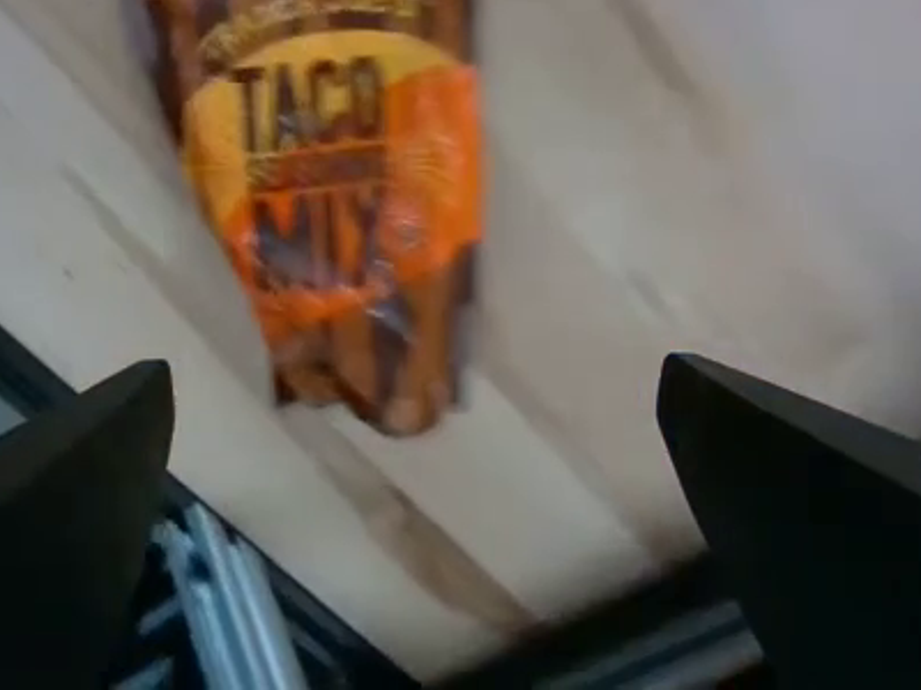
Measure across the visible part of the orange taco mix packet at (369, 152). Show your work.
True span ≈ 6.8 cm
Edges: (192, 182), (483, 134)
Span in the image = sqrt((483 - 192)^2 + (182 - 134)^2) = 295 px
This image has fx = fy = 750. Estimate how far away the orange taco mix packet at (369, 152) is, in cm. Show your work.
Distance = focal length * true span / span in the image = 750 * 6.8 / 295 = 17.3 cm
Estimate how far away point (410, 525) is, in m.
0.23
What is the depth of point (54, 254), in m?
0.20
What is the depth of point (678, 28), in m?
0.16
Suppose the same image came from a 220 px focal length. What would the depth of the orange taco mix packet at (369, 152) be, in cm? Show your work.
Distance = focal length * true span / span in the image = 220 * 6.8 / 295 = 5.1 cm
